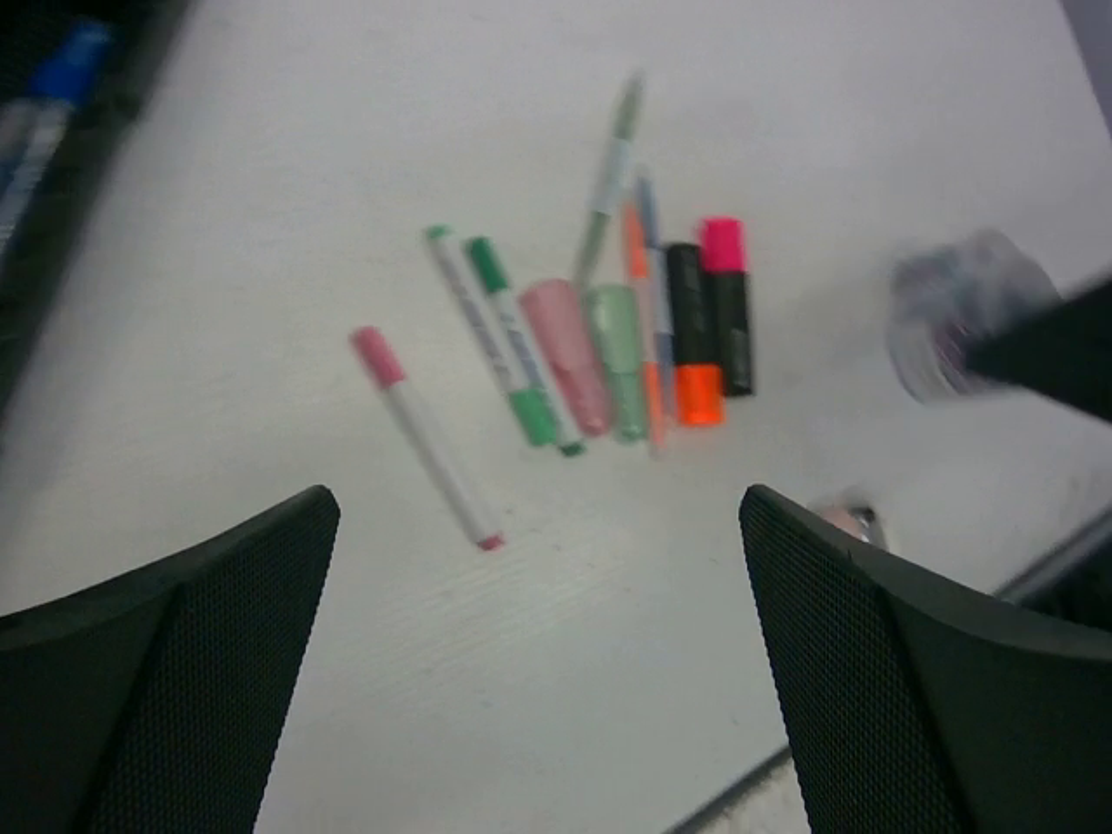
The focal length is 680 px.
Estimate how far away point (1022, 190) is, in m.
0.52
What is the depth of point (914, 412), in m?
0.45
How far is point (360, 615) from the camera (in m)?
0.31
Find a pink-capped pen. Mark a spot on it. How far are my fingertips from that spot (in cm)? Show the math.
Where the fingertips would meet: at (529, 534), depth: about 14.8 cm
Pink-capped pen: at (369, 343), depth: about 31.9 cm
Ahead = object depth - fingertip depth = 31.9 - 14.8 = 17.1 cm
Right of the fingertips: about -8.5 cm
Down from the fingertips: about -6.2 cm
Straight-line distance = sqrt(ahead^2 + right^2 + down^2) = sqrt(17.1^2 + (-8.5)^2 + (-6.2)^2) = 20.1 cm
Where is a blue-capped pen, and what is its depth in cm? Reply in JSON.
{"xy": [647, 207], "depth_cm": 38.9}
